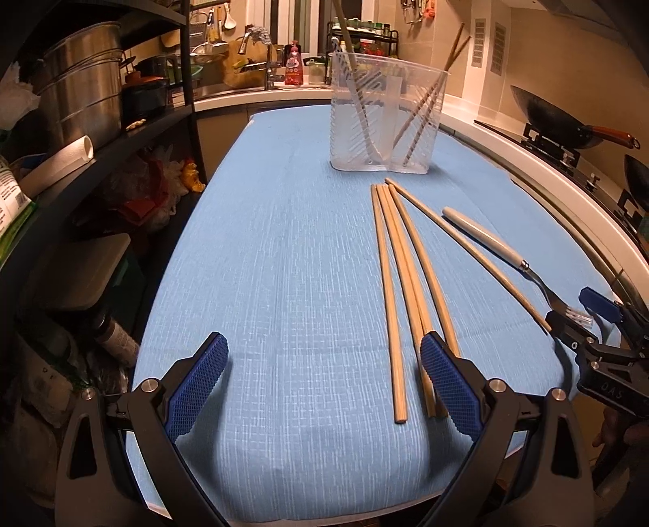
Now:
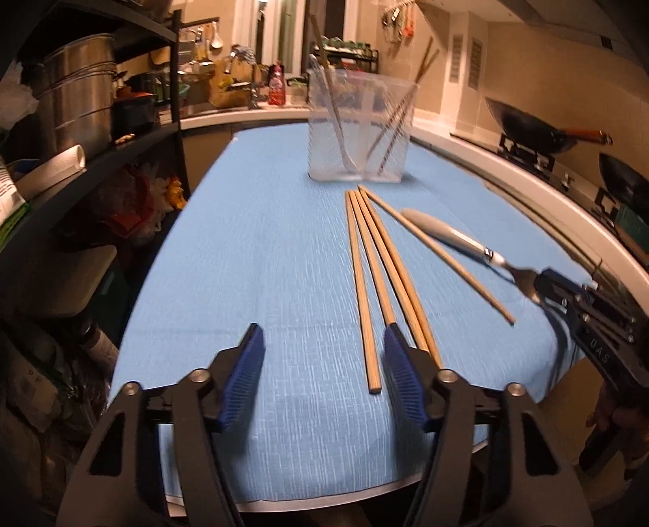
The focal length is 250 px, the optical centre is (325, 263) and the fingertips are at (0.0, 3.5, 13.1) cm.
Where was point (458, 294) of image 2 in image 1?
[489, 309]
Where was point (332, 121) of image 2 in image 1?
[356, 107]
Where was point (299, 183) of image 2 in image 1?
[321, 174]
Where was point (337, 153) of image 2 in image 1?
[361, 142]
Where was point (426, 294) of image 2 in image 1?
[456, 309]
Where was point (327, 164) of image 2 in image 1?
[350, 153]
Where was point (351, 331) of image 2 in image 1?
[379, 355]
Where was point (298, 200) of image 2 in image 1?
[320, 194]
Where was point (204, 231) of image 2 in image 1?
[221, 229]
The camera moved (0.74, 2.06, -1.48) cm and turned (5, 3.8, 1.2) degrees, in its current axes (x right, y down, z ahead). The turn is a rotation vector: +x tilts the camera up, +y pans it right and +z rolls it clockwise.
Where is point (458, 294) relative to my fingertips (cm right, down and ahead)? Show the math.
In image 1: (489, 309)
Lens distortion: too large to triangulate
Depth ~ 16.7 cm
Right of the camera ~ 10.0 cm
Down from the camera ~ 2.3 cm
From the fingertips = (right, down, depth) - fingertips = (10.0, 2.3, 16.7) - (0.0, 3.5, 13.1) = (10.0, -1.2, 3.6) cm
If I closed now, would that point be between the fingertips? no
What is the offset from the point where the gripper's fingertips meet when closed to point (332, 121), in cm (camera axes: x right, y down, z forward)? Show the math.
In image 1: (356, 107)
Lens distortion: too large to triangulate
Depth ~ 28.3 cm
Right of the camera ~ 0.8 cm
Down from the camera ~ -18.3 cm
From the fingertips = (right, down, depth) - fingertips = (0.8, -18.3, 28.3) - (0.0, 3.5, 13.1) = (0.8, -21.8, 15.2) cm
If I closed now, would that point be between the fingertips? no
